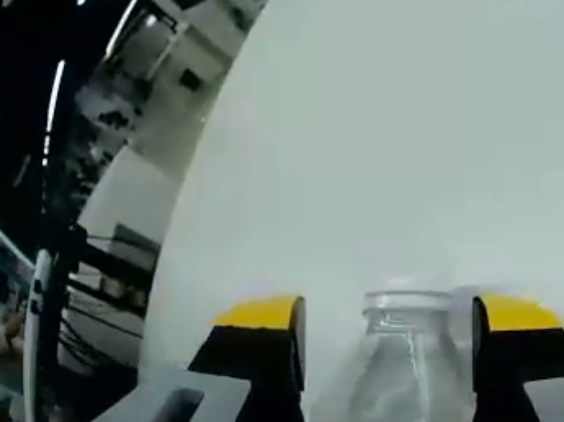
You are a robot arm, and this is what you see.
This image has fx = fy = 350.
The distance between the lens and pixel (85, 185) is 4.577 m.
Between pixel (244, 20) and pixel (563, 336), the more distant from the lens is pixel (244, 20).
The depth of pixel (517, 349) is 0.065 m.
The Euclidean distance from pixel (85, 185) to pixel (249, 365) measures 5.394 m.
